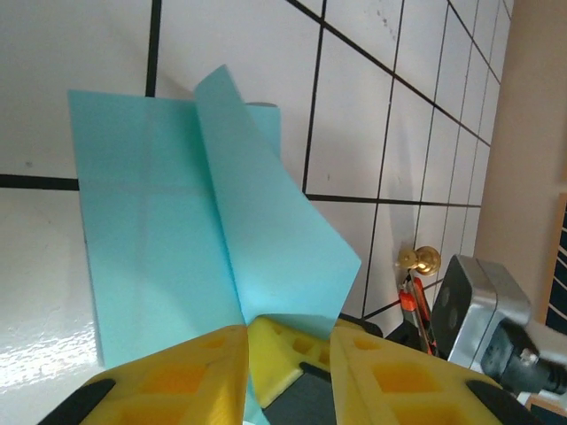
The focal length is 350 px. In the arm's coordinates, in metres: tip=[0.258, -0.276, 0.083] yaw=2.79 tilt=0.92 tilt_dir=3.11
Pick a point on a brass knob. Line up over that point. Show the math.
Brass knob: pixel (423, 260)
Going straight down, the gripper lands at: (145, 278)
Offset right in the image ≈ 0.272 m
Offset up in the image ≈ -0.062 m (measured in the arm's xy plane; from this camera angle, the point appears above the landing spot)
Image right, in the arm's axes = (cos(yaw), sin(yaw)) = (cos(2.79), sin(2.79)) = (-0.939, 0.344)
Image up, in the arm's axes = (-sin(yaw), cos(yaw)) = (-0.344, -0.939)
Move = offset right * image right + offset up * image up = 0.272 * (-0.939, 0.344) + (-0.062) * (-0.344, -0.939) = (-0.234, 0.152) m
Target = tip + move = (0.258, -0.276) + (-0.234, 0.152) = (0.024, -0.124) m
Distance to move = sqrt((-0.234)^2 + 0.152^2) = 0.279 m
Already lined up (within 0.02 m)? 0.279 >= 0.02, so no
